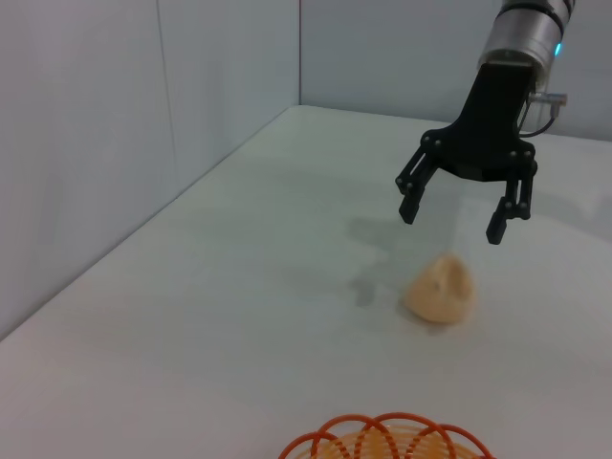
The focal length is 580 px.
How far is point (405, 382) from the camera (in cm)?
44.3
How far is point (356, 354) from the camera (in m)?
0.47
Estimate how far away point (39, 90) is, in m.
0.46
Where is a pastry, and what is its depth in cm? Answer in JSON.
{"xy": [439, 288], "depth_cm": 47.9}
